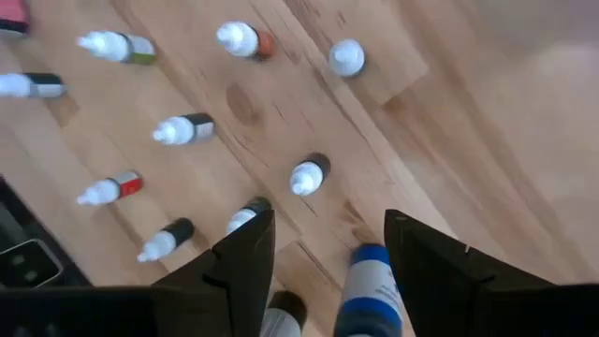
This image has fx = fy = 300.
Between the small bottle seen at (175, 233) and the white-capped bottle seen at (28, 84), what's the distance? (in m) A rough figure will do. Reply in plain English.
~0.15 metres
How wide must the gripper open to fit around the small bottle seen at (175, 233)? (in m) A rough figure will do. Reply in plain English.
Probably around 0.02 metres.
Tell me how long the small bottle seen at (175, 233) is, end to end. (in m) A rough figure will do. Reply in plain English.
0.05 metres or so.
